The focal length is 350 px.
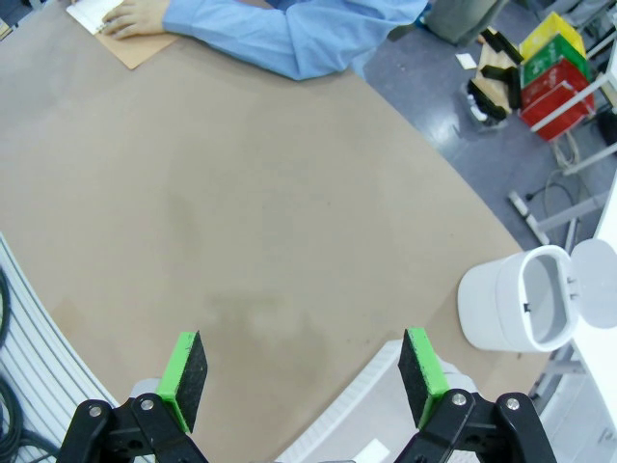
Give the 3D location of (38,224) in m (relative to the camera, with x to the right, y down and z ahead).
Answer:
(-0.382, -0.022, 0.391)

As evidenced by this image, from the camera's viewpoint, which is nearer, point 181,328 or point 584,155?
point 181,328

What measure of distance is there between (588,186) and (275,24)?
2463 millimetres

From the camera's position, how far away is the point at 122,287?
40.1 cm

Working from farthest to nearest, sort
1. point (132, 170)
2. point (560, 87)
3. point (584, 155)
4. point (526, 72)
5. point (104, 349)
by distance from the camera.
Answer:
point (584, 155), point (526, 72), point (560, 87), point (132, 170), point (104, 349)

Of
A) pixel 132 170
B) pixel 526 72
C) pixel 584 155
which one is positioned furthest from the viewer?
pixel 584 155

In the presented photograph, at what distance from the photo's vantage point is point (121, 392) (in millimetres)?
372

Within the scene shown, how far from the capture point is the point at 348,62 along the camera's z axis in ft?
1.66

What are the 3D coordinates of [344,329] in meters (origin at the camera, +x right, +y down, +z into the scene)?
(0.047, 0.116, 0.446)

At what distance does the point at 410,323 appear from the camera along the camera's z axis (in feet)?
1.53

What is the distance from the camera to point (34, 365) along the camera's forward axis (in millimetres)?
461

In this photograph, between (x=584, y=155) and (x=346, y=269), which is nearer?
(x=346, y=269)

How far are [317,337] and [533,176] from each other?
1930 millimetres

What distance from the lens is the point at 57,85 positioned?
436 millimetres

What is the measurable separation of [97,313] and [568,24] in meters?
2.89

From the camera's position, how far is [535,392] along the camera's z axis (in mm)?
1352

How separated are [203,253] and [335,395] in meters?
0.25

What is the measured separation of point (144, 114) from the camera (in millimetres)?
455

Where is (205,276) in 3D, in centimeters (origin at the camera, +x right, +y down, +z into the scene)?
(-12.9, 4.6, 42.6)

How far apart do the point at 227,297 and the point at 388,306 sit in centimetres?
21.6

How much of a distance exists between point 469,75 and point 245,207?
1974mm

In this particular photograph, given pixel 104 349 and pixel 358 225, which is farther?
pixel 358 225

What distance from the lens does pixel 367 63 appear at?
1660 millimetres
